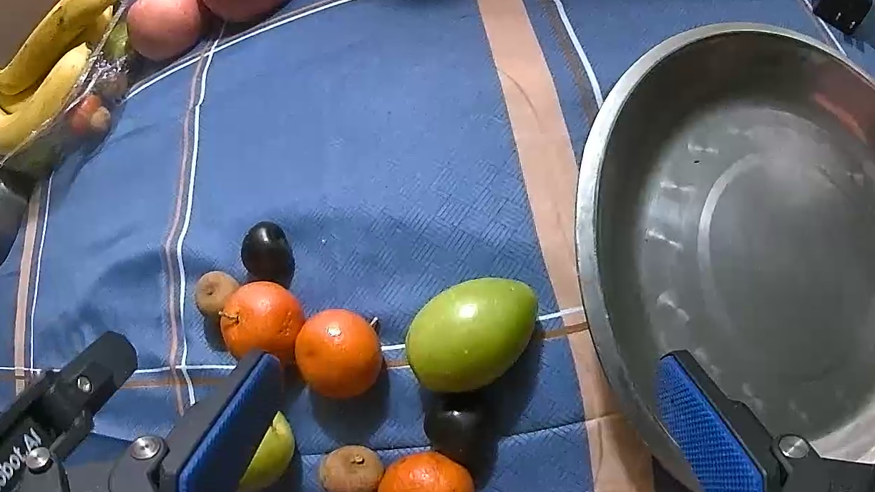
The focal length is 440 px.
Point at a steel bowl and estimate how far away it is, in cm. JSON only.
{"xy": [768, 222], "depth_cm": 18.0}
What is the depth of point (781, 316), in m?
0.16
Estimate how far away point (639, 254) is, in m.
0.18
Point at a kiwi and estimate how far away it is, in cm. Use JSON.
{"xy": [350, 473], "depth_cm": 15.0}
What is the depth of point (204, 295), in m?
0.19
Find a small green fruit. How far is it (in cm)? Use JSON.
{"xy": [466, 337], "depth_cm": 15.2}
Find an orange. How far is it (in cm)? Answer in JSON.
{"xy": [338, 344], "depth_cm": 16.0}
